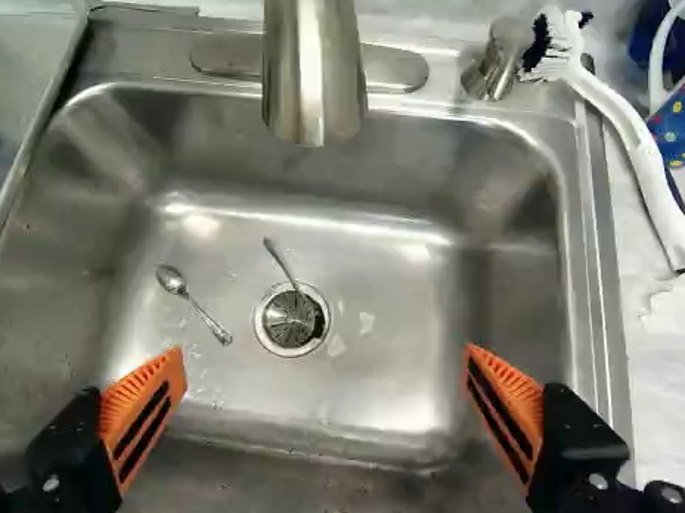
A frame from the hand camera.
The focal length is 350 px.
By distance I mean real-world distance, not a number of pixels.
est. distance pixel column 514, row 106 to pixel column 101, row 299: 54.9 cm
farther from camera (pixel column 514, row 106 vs pixel column 148, row 264): pixel column 148, row 264
pixel column 74, row 72 distance from viewpoint: 38.2 cm
pixel column 211, row 288 depth (from camera): 52.3 cm
sensor-to-pixel column 101, row 299 distance: 44.8 cm
d_depth(pixel column 236, row 187, pixel column 312, row 442): 7.7 cm
